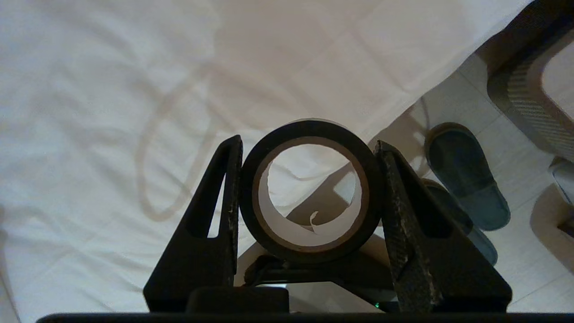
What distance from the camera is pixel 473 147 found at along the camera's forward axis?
589 mm

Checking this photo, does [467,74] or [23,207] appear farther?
[467,74]

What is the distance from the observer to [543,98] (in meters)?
0.200

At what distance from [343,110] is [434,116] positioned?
526 millimetres

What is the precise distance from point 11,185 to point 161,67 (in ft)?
0.571

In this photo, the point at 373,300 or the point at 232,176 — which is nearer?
the point at 232,176

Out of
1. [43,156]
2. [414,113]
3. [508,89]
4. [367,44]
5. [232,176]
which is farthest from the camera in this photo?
[414,113]

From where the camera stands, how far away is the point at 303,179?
195mm

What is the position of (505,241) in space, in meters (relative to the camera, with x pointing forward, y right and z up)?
(0.637, 0.486, -0.175)

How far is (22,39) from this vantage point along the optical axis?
7.68 inches

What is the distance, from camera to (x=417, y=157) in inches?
25.13

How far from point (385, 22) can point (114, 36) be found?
6.48 inches

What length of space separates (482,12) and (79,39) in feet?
0.804

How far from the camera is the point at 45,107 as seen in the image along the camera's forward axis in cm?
20.6

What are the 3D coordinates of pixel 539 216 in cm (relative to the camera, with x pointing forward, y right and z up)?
(61.3, 54.1, -11.3)

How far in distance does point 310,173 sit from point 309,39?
83 mm

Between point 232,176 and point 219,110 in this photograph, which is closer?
point 232,176

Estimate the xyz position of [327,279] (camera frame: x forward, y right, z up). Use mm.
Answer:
(560, 76, -226)

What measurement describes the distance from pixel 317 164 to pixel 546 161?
25.60 inches

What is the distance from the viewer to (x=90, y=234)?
0.751 ft

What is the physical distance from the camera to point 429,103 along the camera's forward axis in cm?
60.8

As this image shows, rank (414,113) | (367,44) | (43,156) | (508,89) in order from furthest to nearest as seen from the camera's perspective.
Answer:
(414,113)
(508,89)
(43,156)
(367,44)

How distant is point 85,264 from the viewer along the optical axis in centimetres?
23.9
